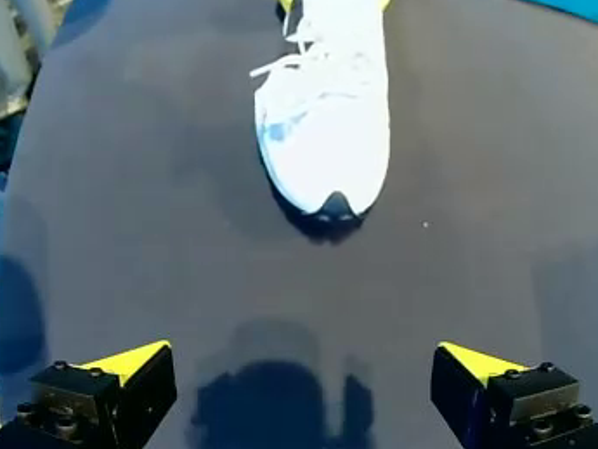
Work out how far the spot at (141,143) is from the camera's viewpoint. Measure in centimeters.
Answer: 30.6
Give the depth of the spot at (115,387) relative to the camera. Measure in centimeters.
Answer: 7.7
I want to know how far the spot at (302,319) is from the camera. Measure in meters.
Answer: 0.265
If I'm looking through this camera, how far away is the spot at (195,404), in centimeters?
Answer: 24.0
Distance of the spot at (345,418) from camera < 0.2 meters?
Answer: no
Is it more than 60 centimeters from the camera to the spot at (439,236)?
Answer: no
